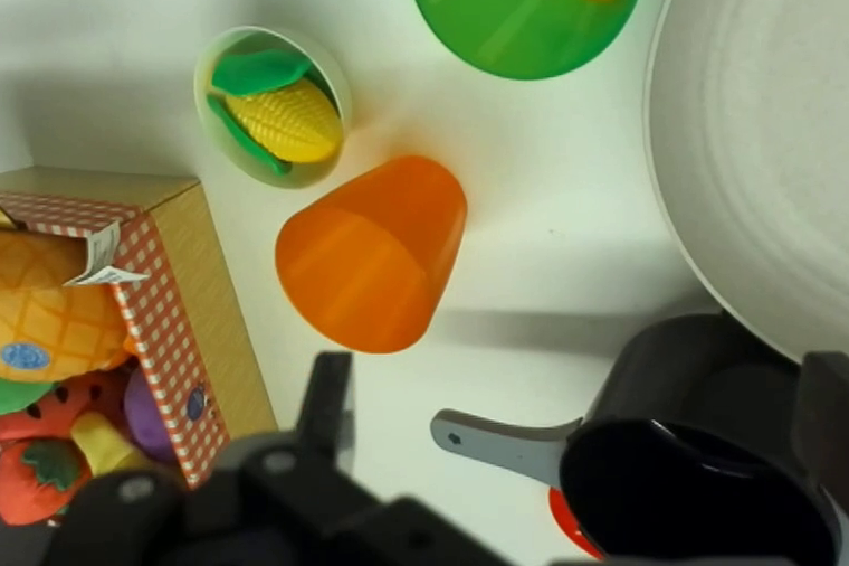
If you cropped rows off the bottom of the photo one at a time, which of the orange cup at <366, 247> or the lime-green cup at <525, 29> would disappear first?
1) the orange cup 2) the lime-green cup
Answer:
1
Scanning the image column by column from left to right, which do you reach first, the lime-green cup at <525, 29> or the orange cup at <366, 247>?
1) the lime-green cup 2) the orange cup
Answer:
2
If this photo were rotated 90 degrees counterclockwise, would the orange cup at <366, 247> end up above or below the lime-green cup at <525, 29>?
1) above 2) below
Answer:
2
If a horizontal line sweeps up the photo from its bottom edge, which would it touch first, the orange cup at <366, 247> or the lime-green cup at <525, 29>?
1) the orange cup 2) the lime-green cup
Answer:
1
